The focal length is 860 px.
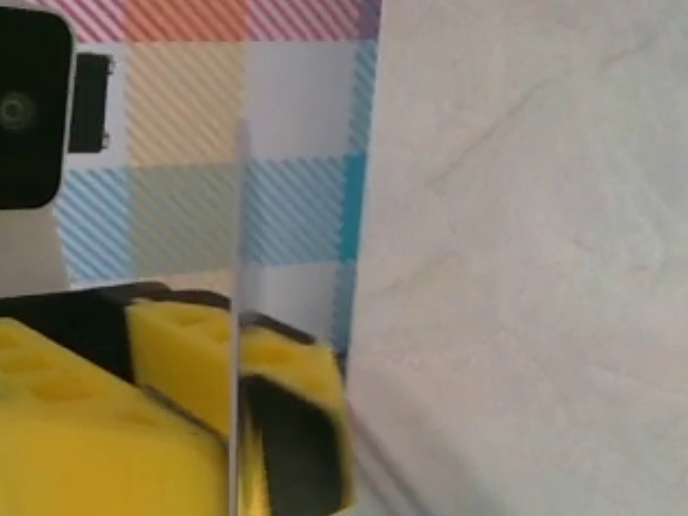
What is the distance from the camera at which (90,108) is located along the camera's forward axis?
0.197 metres

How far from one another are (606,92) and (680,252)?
8.1cm

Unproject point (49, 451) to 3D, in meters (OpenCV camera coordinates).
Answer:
(-0.040, 0.026, 0.110)

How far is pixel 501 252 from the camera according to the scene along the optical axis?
47.8cm

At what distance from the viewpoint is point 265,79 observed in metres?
0.638

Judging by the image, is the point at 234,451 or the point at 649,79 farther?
the point at 649,79

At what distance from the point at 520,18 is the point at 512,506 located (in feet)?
0.843

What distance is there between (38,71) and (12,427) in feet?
0.298

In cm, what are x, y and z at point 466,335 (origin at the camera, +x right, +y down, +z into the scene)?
(7.0, 4.6, 51.5)

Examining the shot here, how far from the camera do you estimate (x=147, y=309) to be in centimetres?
17.0

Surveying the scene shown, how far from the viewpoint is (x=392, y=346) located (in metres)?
0.606

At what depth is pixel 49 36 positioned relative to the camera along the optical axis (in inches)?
6.84

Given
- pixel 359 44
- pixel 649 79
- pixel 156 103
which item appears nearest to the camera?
pixel 649 79

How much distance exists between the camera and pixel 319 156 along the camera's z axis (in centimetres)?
67.6

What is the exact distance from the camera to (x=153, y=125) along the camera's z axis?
615 mm

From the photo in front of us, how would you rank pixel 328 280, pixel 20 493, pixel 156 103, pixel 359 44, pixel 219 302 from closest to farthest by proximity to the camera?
pixel 20 493 < pixel 219 302 < pixel 156 103 < pixel 359 44 < pixel 328 280

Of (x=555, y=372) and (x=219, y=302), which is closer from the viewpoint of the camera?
(x=219, y=302)

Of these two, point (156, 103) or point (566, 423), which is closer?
point (566, 423)

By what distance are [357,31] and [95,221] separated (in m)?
0.238

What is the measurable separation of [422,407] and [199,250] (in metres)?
0.215

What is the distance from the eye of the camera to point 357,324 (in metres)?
0.661

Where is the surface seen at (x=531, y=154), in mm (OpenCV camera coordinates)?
(92, -51, 450)
